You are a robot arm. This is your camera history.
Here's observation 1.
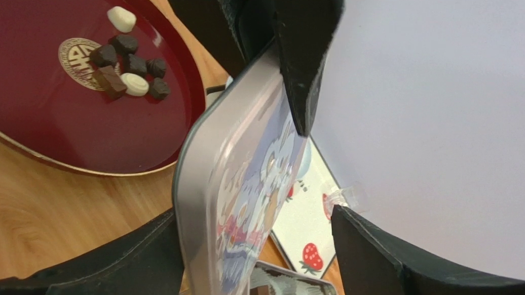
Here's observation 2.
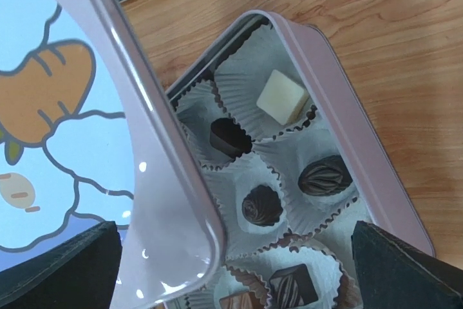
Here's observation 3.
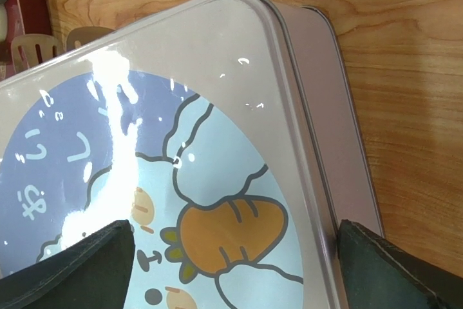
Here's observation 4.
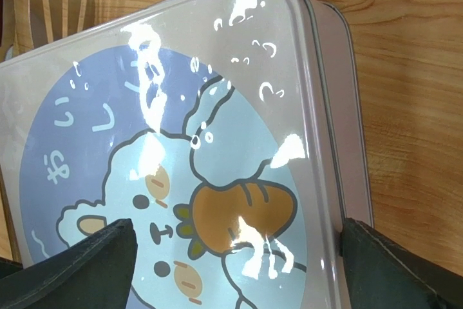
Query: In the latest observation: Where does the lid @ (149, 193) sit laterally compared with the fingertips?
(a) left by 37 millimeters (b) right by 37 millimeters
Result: (a) left by 37 millimeters
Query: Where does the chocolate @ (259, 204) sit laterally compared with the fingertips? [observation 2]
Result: right by 16 millimeters
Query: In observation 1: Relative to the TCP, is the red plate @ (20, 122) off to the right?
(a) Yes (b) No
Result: (b) No
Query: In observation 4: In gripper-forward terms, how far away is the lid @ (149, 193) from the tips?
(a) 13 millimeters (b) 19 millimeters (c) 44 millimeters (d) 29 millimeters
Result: (d) 29 millimeters
